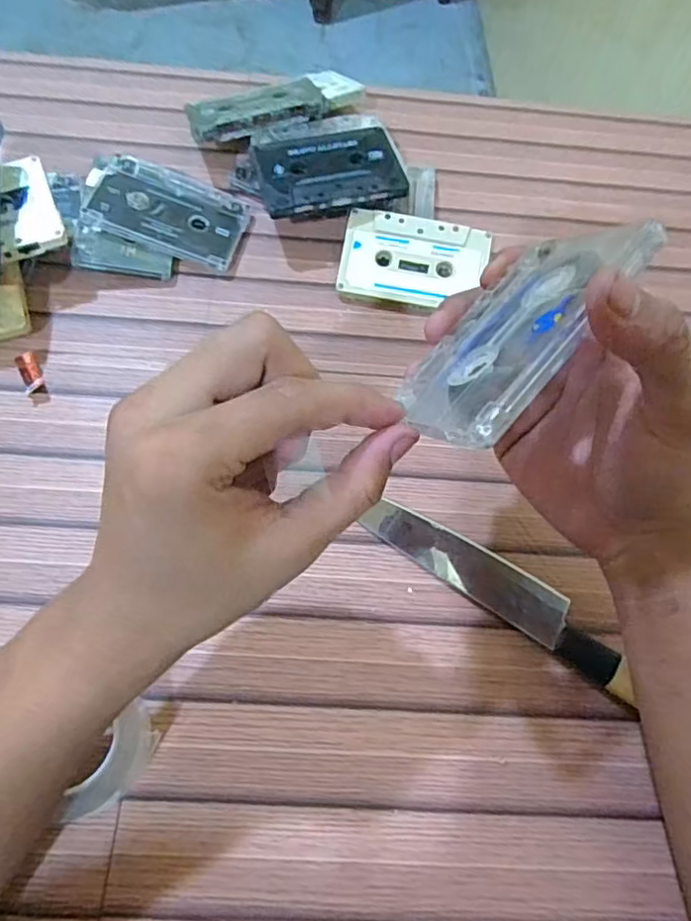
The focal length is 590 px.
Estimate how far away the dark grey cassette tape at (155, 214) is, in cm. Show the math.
Edges: (85, 180), (241, 240)
Real size ≈ 11.7 cm
Apparent size = √((241 - 85)² + (240 - 180)²) = 167 px
Distance = focal length · real size / apparent size = 590 · 11.7 / 167 = 41.3 cm
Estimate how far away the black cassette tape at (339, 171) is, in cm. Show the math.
Edges: (258, 183), (404, 167)
Real size ≈ 10.4 cm
Apparent size = √((404 - 258)² + (183 - 167)²) = 147 px
Distance = focal length · real size / apparent size = 590 · 10.4 / 147 = 41.7 cm
